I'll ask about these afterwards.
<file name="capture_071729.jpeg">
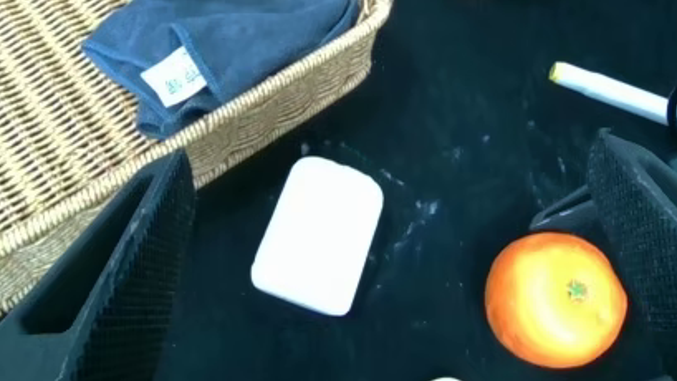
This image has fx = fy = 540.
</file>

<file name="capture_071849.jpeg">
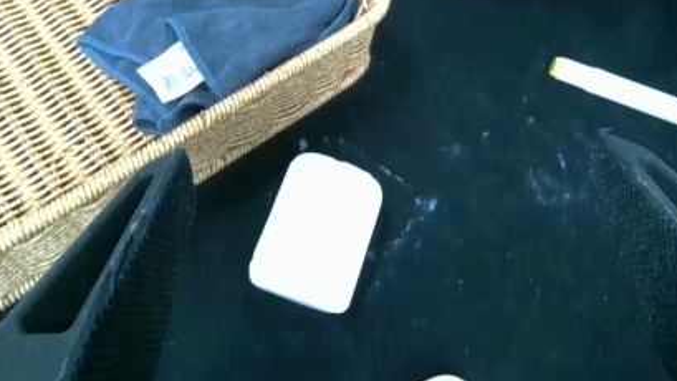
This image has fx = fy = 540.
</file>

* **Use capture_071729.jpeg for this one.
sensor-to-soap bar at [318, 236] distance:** 0.307 m
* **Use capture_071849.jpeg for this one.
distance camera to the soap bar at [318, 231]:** 0.305 m
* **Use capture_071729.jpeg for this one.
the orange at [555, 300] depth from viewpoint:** 0.279 m
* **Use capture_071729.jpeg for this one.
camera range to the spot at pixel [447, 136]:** 0.366 m
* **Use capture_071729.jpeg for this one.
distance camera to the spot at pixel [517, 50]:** 0.400 m
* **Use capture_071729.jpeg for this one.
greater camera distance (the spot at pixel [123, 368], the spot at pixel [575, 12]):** the spot at pixel [575, 12]
